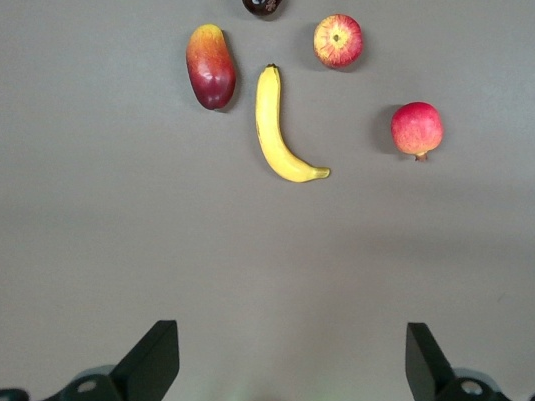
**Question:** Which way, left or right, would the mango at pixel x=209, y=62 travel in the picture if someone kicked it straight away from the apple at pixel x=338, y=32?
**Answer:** Left.

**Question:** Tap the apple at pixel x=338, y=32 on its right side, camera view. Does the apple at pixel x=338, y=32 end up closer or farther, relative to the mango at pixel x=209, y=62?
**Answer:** Closer.

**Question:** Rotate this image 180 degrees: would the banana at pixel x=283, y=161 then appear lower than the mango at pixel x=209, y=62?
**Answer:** No.

